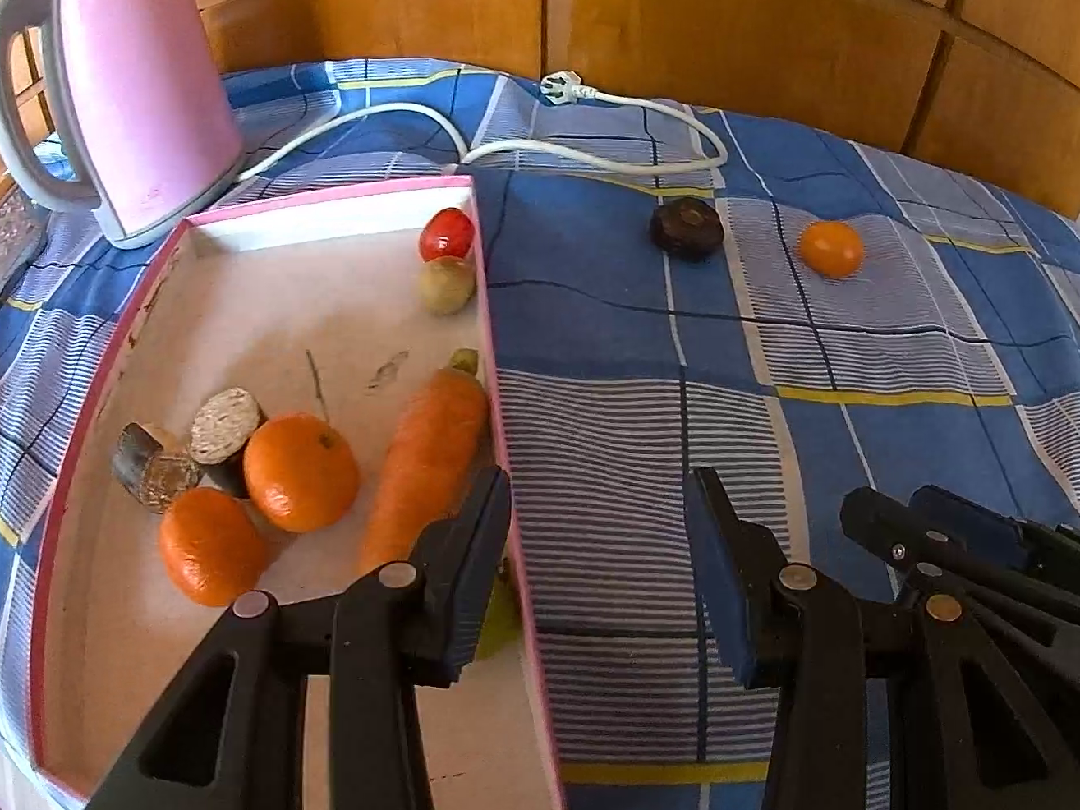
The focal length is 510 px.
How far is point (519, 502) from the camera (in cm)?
16.7
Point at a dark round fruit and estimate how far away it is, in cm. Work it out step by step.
Location: (684, 227)
Endpoints: (650, 228), (722, 228)
Size in the image = 722 - 650 = 72 px
True size: about 4.0 cm
Distance from the camera = focal length * true size / size in the image = 510 * 4.0 / 72 = 28.3 cm
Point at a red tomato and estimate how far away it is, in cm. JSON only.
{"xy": [447, 234], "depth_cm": 22.6}
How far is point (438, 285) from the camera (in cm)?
21.0
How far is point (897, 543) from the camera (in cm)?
12.1
